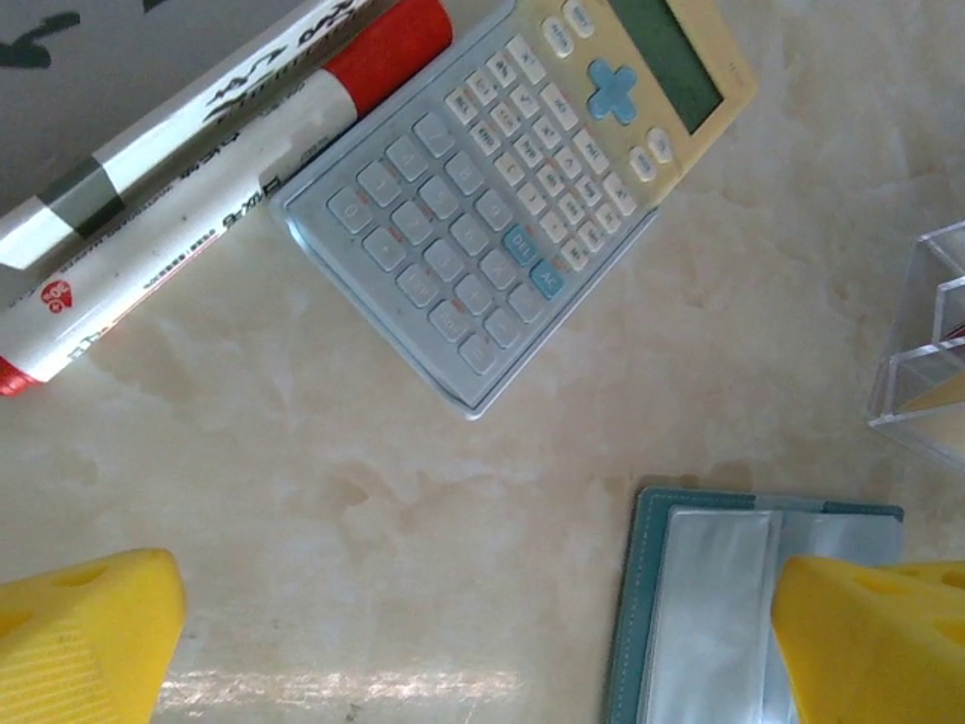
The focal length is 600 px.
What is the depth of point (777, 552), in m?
0.237
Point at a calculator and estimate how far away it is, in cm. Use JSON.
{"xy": [477, 204], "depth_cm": 16.5}
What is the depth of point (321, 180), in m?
0.148
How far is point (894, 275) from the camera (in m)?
0.276
